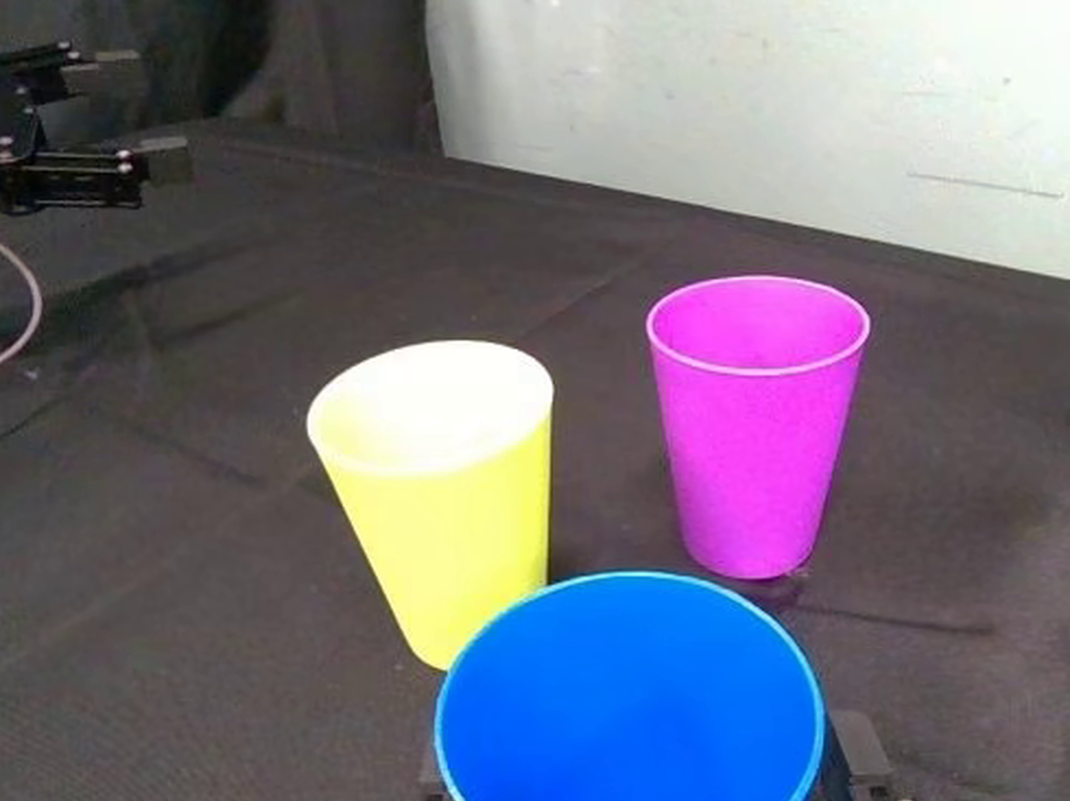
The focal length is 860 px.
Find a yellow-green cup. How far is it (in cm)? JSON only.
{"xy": [433, 487], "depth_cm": 20.1}
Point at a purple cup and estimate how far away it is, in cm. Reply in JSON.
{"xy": [756, 420], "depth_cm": 23.4}
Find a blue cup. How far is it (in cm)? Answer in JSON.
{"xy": [632, 738], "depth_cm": 18.2}
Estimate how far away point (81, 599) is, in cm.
29.2
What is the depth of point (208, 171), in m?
0.690
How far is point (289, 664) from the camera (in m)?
0.263
